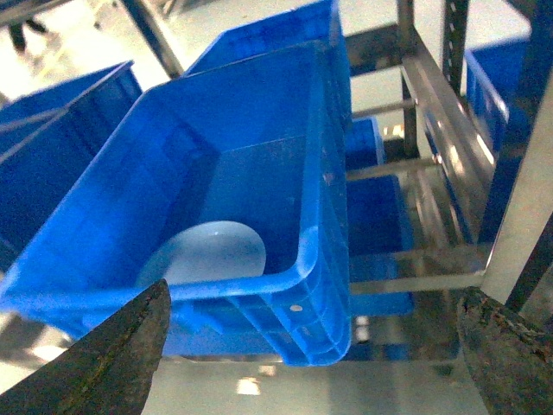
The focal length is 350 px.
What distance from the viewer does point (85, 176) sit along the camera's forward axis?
1.483 ft

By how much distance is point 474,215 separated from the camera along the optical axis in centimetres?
44.1

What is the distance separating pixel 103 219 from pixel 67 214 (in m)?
0.054

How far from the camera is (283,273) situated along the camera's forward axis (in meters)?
0.244

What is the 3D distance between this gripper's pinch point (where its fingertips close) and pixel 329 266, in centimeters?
19.7

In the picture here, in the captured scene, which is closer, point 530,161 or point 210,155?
point 530,161

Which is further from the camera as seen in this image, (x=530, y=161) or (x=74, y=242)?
(x=74, y=242)

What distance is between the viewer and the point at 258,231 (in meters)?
0.532

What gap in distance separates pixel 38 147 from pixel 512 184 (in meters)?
0.801

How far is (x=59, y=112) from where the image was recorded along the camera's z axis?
772mm

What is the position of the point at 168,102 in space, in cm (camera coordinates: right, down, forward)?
(-20.5, -20.2, 62.2)

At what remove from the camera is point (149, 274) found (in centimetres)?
49.7

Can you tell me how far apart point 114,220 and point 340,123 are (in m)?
0.373

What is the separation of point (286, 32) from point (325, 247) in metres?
0.836

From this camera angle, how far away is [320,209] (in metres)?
0.288

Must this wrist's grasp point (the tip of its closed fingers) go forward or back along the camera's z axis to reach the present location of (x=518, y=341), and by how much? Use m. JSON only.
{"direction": "back", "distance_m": 0.025}

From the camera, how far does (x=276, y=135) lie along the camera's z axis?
2.160 feet

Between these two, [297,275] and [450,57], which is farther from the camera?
[450,57]

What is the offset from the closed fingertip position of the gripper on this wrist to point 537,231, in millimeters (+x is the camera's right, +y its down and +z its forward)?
(223, -8, 212)

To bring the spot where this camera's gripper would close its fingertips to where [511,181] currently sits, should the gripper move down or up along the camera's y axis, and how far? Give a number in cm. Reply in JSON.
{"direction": "up", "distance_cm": 4.9}

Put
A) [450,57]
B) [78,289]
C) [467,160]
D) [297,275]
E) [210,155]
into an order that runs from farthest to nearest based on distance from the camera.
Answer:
[450,57], [210,155], [467,160], [78,289], [297,275]

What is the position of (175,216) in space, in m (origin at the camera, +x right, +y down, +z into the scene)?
(-0.186, 0.004, 0.609)

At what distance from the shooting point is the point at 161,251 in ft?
1.692

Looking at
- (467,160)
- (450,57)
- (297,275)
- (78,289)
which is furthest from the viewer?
(450,57)

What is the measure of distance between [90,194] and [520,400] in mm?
487

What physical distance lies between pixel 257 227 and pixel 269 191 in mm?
76

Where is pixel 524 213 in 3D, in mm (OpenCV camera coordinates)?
(207, -1, 295)
